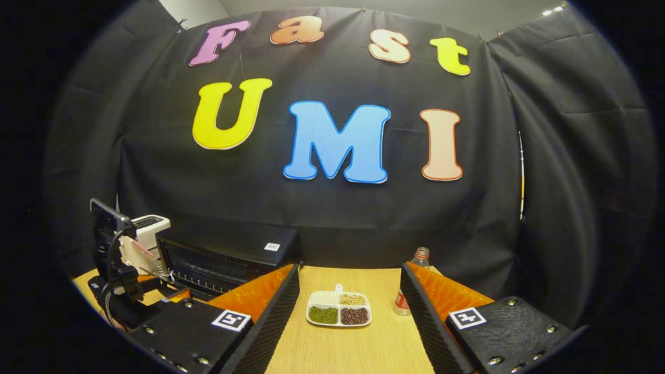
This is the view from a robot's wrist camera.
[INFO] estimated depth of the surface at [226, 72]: 64.9 centimeters
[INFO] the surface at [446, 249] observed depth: 63.4 centimeters
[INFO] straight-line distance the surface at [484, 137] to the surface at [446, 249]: 51.6 centimeters
